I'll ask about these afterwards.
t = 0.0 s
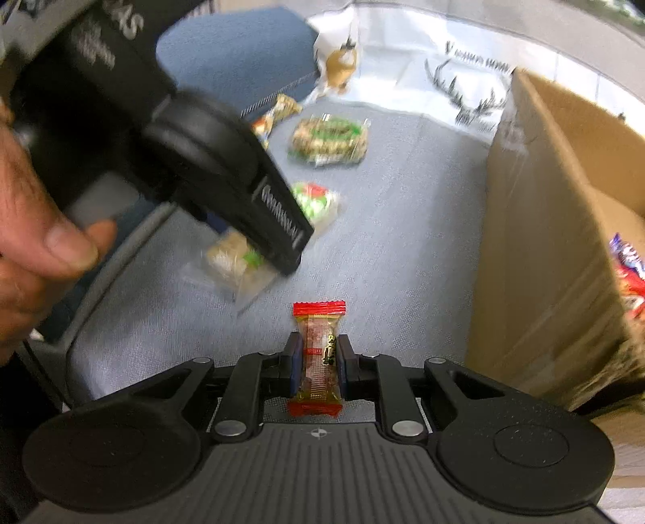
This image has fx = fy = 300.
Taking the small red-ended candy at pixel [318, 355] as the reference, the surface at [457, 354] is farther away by 4 centimetres.
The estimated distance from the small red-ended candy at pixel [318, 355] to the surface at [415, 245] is 14 centimetres.
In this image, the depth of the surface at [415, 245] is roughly 23 centimetres.
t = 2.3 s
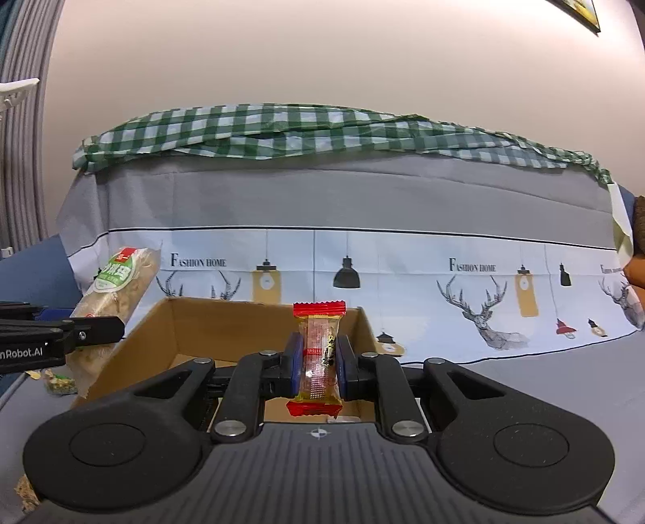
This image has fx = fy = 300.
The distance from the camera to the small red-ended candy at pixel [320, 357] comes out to 13 centimetres.
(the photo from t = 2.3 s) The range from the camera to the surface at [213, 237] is 61 centimetres.
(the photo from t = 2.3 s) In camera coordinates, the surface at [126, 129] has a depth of 55 centimetres.
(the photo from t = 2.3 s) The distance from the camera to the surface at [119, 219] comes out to 57 centimetres.
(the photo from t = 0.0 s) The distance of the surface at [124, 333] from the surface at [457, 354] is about 23 centimetres.
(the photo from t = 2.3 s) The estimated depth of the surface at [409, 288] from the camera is 62 centimetres.
